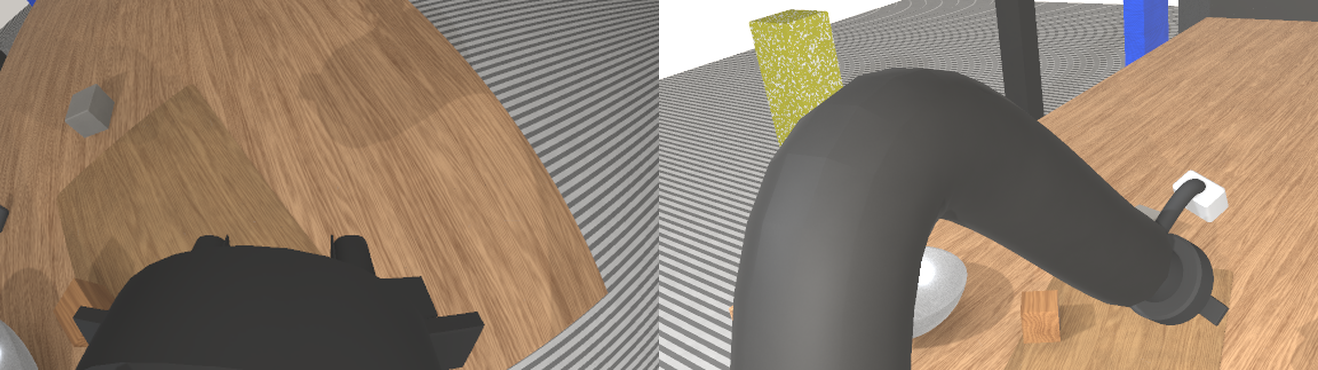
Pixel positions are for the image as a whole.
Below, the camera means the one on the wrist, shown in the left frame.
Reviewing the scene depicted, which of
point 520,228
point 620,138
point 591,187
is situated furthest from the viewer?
point 620,138

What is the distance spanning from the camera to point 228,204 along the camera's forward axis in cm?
28.1

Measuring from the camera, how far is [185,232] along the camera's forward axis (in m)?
0.273

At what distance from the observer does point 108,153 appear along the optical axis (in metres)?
0.322

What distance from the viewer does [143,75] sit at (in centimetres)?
37.2

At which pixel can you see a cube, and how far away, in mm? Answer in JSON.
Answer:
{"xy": [89, 110], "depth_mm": 303}

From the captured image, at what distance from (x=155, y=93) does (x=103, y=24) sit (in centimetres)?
30.2

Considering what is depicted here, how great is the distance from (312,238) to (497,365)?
18.6 cm

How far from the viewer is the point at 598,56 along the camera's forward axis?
1.158 m

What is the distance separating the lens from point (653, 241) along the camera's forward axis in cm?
79.9

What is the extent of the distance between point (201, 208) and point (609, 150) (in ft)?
4.667

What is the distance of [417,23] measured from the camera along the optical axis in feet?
1.164

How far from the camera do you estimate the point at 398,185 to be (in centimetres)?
27.4

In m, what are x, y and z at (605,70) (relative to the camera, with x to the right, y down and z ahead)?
(1.364, -0.553, 1.121)

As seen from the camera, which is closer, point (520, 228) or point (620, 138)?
point (520, 228)

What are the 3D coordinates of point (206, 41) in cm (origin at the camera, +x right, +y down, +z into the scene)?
(-16.0, -19.2, 38.1)

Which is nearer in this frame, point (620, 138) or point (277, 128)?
point (277, 128)

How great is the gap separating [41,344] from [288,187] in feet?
1.130

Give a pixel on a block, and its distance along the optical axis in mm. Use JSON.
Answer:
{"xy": [80, 297], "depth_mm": 209}
